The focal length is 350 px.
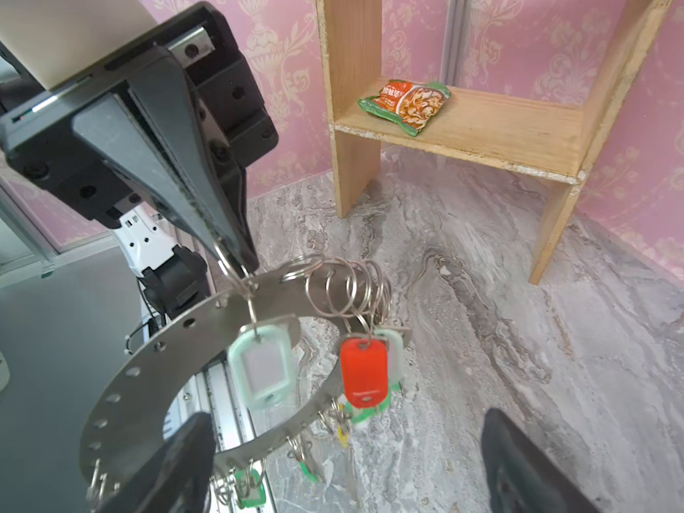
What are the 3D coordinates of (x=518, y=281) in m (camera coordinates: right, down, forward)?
(0.312, 0.038, 0.625)

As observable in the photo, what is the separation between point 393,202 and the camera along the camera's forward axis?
0.78 meters

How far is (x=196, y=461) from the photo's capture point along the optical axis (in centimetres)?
8.9

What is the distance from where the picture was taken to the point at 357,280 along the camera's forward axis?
0.13 meters

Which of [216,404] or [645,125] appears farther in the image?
[645,125]

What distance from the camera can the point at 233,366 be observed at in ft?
0.41

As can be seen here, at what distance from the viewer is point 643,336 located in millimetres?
545

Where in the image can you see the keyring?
[144, 394]

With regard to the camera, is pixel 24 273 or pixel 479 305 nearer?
pixel 479 305

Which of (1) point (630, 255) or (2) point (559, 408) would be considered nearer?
(2) point (559, 408)

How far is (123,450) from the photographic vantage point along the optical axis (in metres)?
0.13

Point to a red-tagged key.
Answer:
(363, 371)

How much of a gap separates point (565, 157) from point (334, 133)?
36.0cm

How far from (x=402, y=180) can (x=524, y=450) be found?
78.4cm

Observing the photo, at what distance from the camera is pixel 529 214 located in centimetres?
72.4

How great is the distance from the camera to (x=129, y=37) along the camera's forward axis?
0.14 meters

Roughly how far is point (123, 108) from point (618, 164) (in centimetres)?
78.8

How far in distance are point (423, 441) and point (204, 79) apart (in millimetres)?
473

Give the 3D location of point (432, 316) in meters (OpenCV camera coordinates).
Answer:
(0.152, 0.091, 0.594)

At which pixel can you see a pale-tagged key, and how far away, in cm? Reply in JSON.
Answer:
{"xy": [261, 368], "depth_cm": 12.9}
